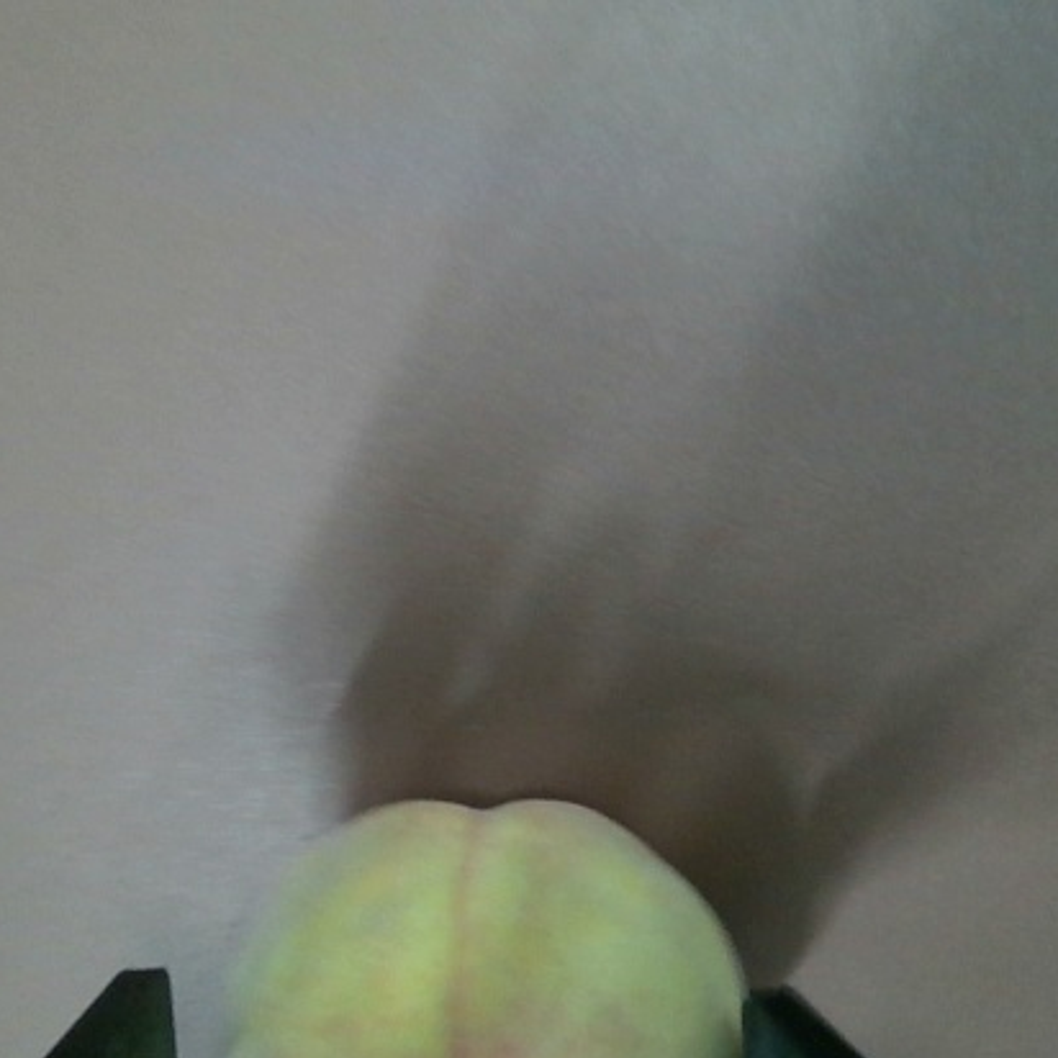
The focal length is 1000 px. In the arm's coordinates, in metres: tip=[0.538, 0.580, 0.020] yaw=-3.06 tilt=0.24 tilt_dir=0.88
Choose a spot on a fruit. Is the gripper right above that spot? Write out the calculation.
Fruit: at (489, 1000)
Going straight down, the gripper lands at: (467, 982)
Offset right in the image ≈ 0.011 m
Offset up in the image ≈ 0.021 m
Image right, in the arm's axes = (cos(yaw), sin(yaw)) = (cos(-3.06), sin(-3.06)) = (-0.997, -0.082)
Image up, in the arm's axes = (-sin(yaw), cos(yaw)) = (0.082, -0.997)
Move = offset right * image right + offset up * image up = 0.011 * (-0.997, -0.082) + 0.021 * (0.082, -0.997) = (-0.009, -0.022) m
Target = tip + move = (0.538, 0.580) + (-0.009, -0.022) = (0.529, 0.558) m
Length of the move = sqrt((-0.009)^2 + (-0.022)^2) = 0.024 m
Lined up (within 0.02 m)? 0.024 >= 0.02, so no
